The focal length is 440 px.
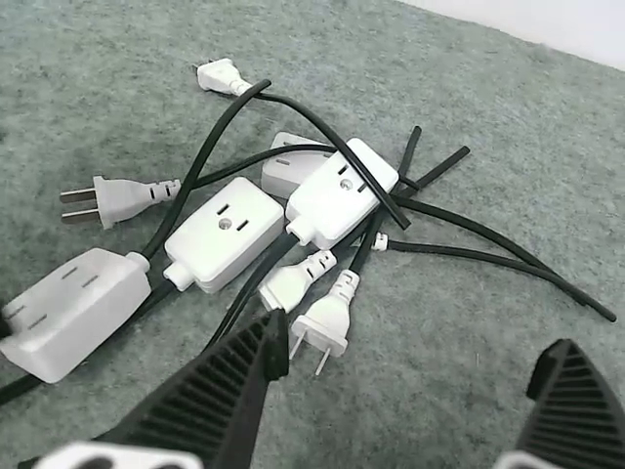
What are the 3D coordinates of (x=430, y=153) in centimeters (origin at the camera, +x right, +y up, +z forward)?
(7.0, 5.2, 28.4)

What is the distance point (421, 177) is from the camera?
0.271 m

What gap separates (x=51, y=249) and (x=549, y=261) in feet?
0.840

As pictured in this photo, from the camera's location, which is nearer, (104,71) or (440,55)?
(104,71)

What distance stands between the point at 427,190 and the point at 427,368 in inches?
4.34

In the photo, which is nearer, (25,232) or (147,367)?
(147,367)

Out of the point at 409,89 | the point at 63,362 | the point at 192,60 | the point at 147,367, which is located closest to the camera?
the point at 63,362

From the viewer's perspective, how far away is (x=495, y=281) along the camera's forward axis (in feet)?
0.774

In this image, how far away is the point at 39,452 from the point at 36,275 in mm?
72

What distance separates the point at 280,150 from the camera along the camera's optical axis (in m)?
0.229

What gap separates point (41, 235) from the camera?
0.198m

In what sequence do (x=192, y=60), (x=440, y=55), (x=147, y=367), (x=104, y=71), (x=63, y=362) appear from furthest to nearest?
(x=440, y=55)
(x=192, y=60)
(x=104, y=71)
(x=147, y=367)
(x=63, y=362)

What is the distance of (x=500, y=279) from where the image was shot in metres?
0.238

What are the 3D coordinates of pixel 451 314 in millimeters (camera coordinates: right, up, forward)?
(64, -39, 219)

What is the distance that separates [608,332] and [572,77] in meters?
0.241

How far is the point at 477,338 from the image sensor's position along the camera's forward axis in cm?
21.4

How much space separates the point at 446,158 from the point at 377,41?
126 millimetres

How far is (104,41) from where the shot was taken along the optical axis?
0.920ft

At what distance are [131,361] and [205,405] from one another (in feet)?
0.348

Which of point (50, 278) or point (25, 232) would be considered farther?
point (25, 232)

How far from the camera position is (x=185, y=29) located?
0.999ft

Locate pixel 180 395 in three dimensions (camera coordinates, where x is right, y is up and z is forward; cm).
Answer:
(-2.7, -3.1, 8.5)

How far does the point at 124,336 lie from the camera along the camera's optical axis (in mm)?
181
